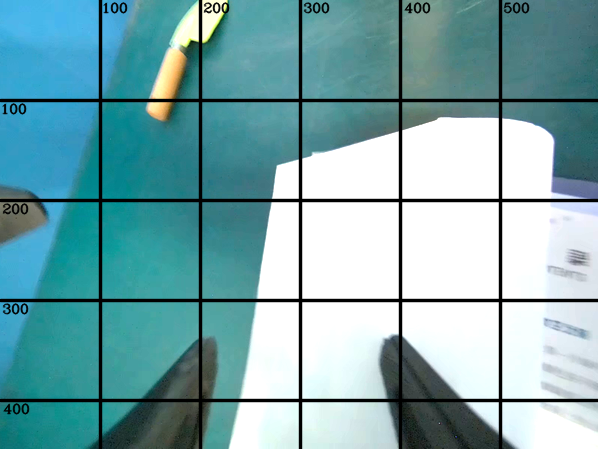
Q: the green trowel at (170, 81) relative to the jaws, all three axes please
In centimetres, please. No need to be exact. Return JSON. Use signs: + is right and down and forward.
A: {"right_cm": -16, "down_cm": -9, "forward_cm": 28}
